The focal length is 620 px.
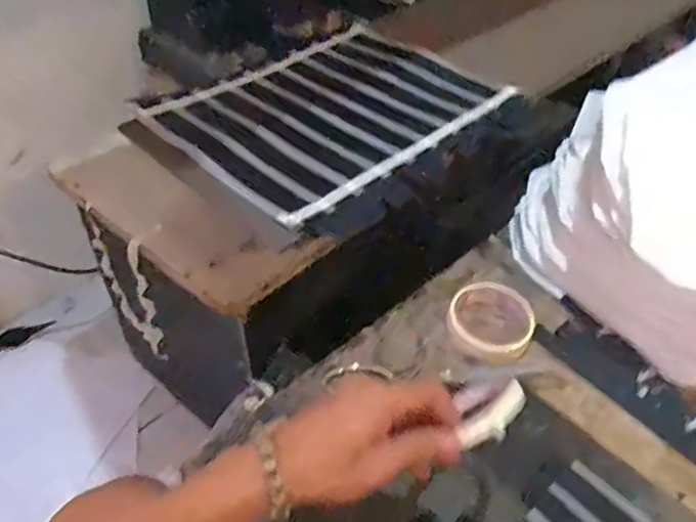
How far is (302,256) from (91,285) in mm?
700

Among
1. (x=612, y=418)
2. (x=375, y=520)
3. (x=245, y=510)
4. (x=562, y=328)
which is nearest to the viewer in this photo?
(x=245, y=510)

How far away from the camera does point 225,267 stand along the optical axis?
27.07 inches

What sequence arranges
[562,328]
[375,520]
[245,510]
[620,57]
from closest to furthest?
1. [245,510]
2. [375,520]
3. [562,328]
4. [620,57]

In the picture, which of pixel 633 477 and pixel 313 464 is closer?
pixel 313 464

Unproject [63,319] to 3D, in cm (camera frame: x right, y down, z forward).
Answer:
(-52.9, 11.0, 115.4)

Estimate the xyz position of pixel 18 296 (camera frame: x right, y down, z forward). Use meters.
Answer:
(-0.604, 0.065, 1.136)

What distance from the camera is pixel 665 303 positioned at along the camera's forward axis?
654 millimetres

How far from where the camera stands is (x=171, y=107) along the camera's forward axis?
0.653 m

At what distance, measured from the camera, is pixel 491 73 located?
893mm

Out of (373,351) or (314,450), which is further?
(373,351)

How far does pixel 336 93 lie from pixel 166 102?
0.247m

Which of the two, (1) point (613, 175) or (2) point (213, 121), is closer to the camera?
(1) point (613, 175)

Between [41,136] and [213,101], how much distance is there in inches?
20.83

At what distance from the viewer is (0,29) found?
0.856 metres

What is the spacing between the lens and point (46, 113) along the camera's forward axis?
105.1 centimetres

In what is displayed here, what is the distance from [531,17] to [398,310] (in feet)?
1.665

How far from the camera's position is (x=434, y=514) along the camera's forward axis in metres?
0.524

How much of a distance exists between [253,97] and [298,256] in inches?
8.07

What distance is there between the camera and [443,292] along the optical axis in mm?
697

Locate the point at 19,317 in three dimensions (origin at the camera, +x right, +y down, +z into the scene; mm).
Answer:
(-616, 107, 1163)

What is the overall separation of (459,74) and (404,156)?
0.349 meters

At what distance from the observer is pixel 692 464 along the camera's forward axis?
0.558 m
